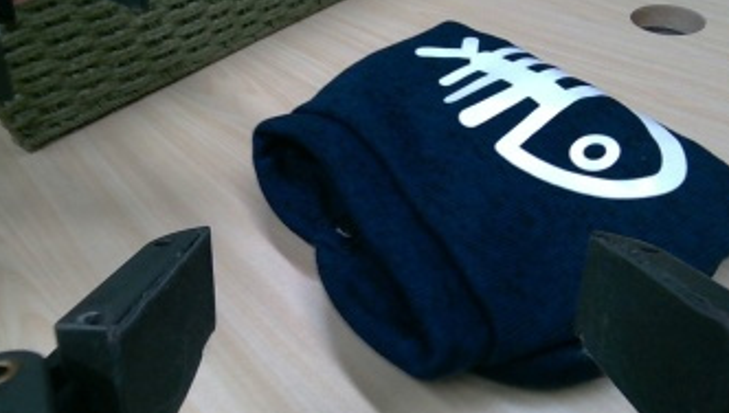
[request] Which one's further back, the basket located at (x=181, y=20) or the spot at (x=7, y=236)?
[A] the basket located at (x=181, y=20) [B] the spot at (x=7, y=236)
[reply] A
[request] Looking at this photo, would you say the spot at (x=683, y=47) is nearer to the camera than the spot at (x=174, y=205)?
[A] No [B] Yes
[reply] A
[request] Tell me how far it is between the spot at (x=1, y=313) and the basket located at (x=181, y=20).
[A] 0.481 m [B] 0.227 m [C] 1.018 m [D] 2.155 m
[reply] B
